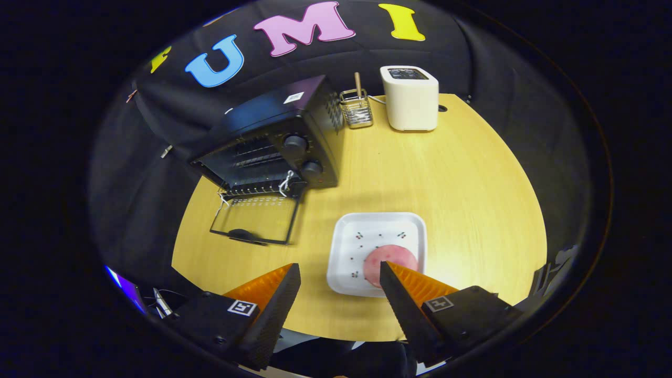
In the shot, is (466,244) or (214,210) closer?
(466,244)

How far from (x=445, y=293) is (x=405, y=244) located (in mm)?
189

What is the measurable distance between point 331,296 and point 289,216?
205 mm

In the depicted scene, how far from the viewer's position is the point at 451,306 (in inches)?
2.15

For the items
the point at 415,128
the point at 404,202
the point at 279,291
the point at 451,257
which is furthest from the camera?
the point at 415,128

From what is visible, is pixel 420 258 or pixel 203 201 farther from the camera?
pixel 203 201

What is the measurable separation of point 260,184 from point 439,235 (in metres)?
0.38

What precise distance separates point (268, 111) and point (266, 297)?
30.1 cm

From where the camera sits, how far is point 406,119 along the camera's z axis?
1.155 feet

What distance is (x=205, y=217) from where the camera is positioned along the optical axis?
44.2 cm

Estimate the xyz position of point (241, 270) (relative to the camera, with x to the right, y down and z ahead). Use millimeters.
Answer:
(-227, 196, 311)

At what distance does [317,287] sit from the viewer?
259mm

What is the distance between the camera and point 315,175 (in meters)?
0.30

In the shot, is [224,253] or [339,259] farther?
[224,253]

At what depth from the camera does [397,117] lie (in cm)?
36.1

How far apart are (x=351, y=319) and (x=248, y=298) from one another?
0.735 ft

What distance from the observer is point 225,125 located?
0.29 meters

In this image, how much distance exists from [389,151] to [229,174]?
421mm

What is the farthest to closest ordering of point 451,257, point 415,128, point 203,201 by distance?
point 203,201 > point 415,128 > point 451,257

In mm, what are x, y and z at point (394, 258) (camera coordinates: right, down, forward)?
(85, 113, 244)

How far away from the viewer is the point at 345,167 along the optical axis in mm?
381

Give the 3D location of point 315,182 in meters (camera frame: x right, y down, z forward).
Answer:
(-0.051, -0.030, 0.345)

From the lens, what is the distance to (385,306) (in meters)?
0.21
